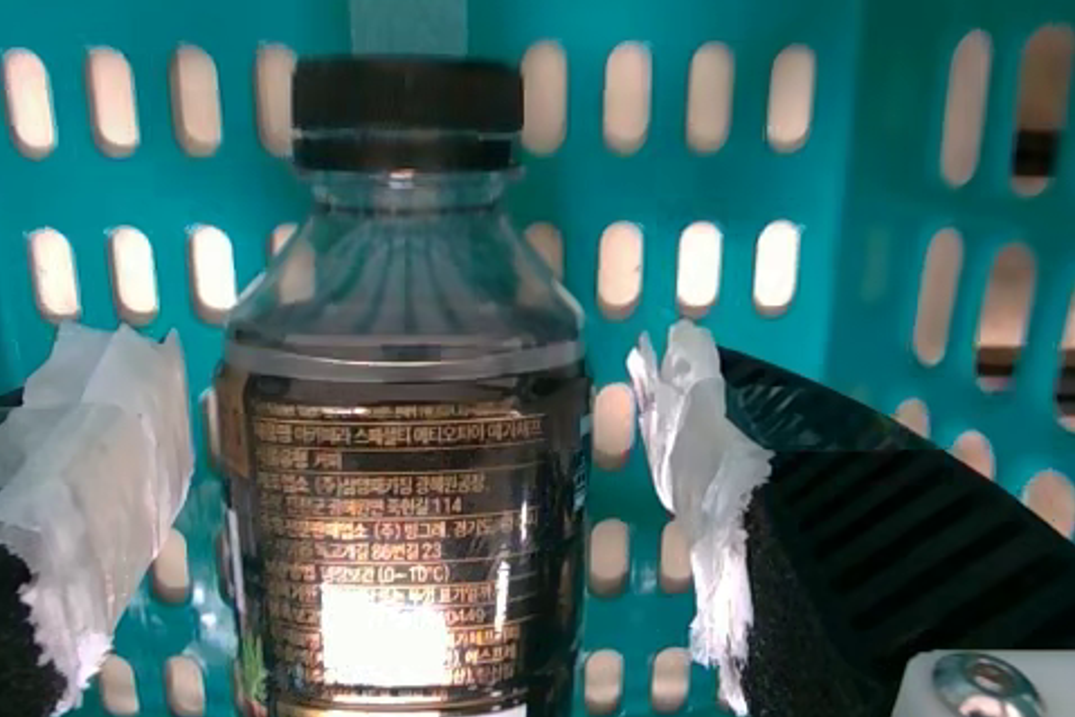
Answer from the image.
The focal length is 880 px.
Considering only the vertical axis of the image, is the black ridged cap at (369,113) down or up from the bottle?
Up.

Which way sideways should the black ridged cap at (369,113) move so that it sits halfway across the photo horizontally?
Right.

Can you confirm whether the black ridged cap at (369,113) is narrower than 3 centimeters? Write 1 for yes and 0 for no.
1

